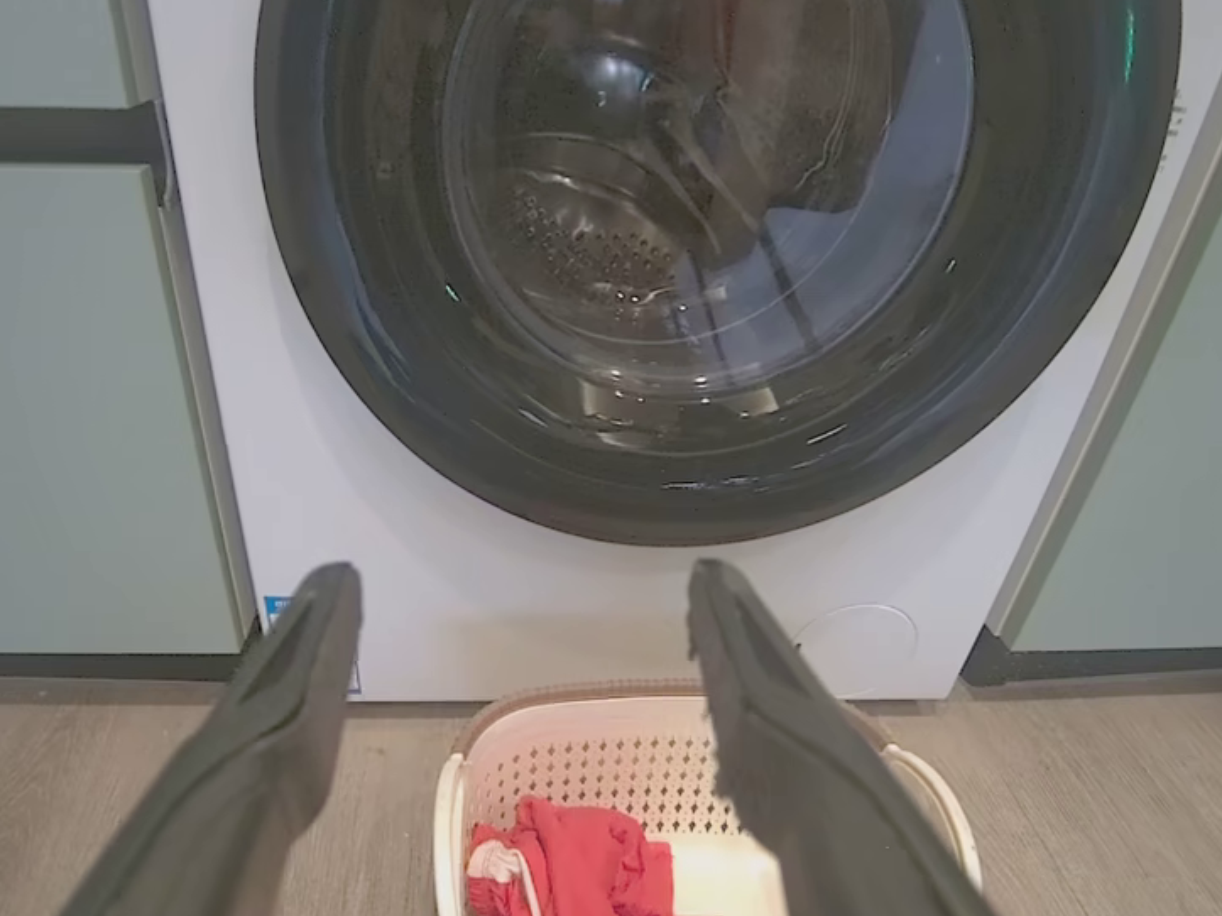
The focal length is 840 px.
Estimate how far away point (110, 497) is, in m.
0.592
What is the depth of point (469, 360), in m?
0.523
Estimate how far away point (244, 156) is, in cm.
46.2
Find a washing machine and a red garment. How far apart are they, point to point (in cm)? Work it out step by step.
Washing machine: at (678, 185), depth ~ 50.2 cm
Red garment: at (602, 872), depth ~ 48.5 cm
Difference in the image plane ~ 41.0 cm
Depth difference = 50.2 - 48.5 = 1.7 cm
Straight-line distance = sqrt(difference in the image plane**2 + depth difference**2) = sqrt(41.0**2 + 1.7**2) = 41.0 cm
